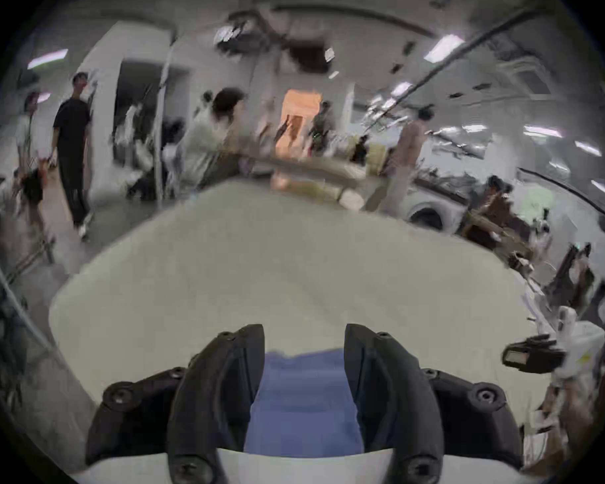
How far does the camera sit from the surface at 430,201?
about 1.194 m
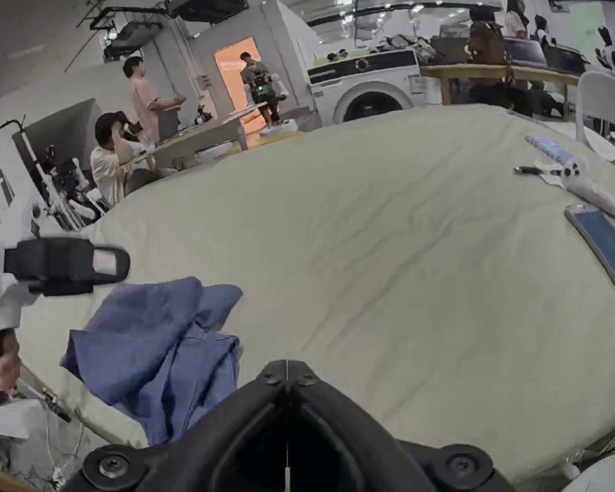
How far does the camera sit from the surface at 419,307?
about 0.214 m
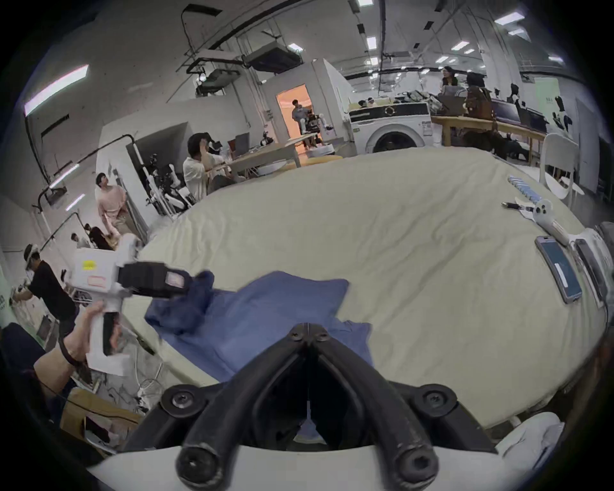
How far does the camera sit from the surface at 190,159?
about 1.548 m
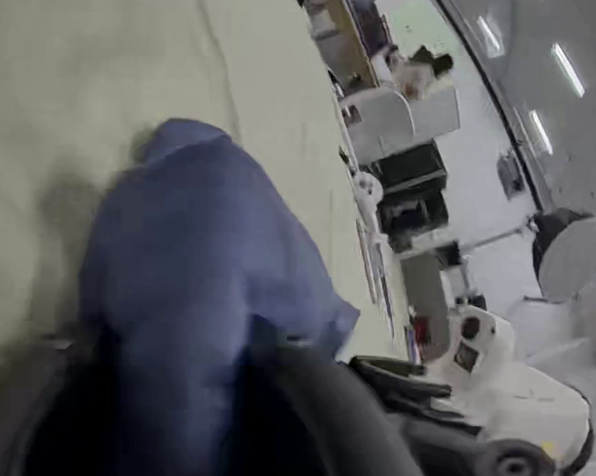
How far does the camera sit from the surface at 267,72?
about 0.440 m
